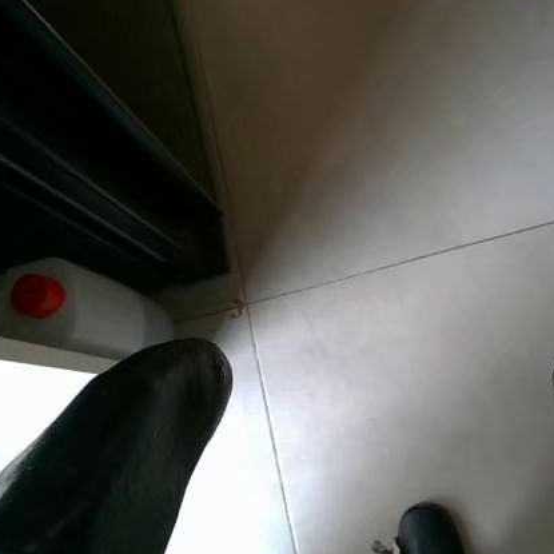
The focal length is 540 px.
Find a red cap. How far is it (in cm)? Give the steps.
Position in the image: (44, 303)
Endpoints: (31, 317), (44, 275)
Size in the image = sqrt((44 - 31)^2 + (317 - 275)^2) = 44 px
Actual size ≈ 4.1 cm
Depth = focal length * actual size / size in the image = 540 * 4.1 / 44 = 50.3 cm
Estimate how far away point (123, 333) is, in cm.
59.4
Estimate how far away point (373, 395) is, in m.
0.671
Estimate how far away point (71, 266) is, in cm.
53.5
